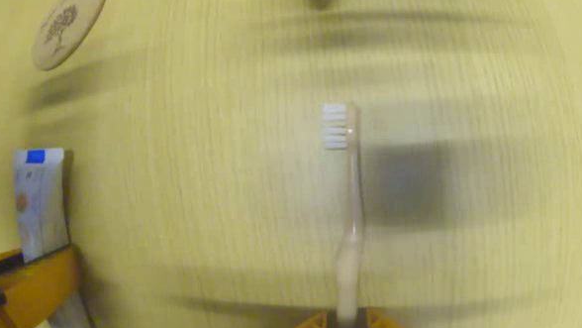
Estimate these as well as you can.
What is the depth value of the surface at (518,317)? Tell me briefly.
The surface at (518,317) has a depth from the camera of 11.2 centimetres.
What is the depth value of the surface at (343,250)? Tell me briefly.
The surface at (343,250) has a depth from the camera of 13.2 centimetres.
What is the depth value of the surface at (141,207)? Tell me briefly.
The surface at (141,207) has a depth from the camera of 15.7 centimetres.
